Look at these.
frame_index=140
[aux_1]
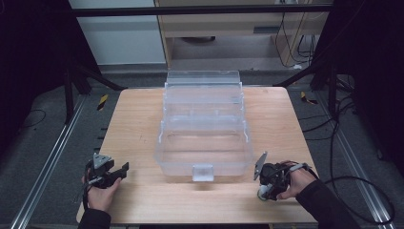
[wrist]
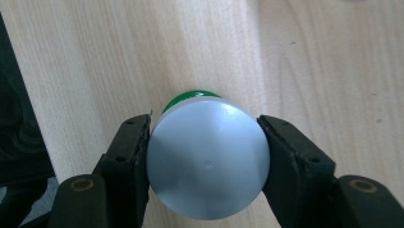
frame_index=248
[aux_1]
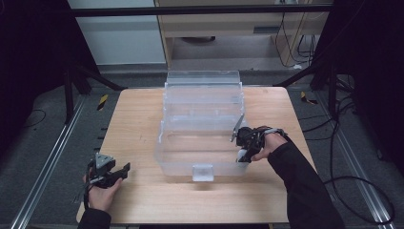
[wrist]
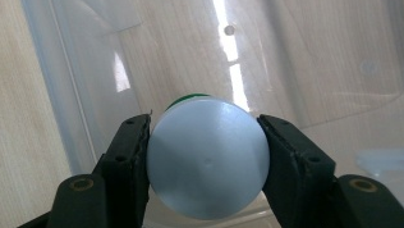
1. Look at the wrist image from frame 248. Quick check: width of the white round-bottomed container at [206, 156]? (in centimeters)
approximately 3.8cm
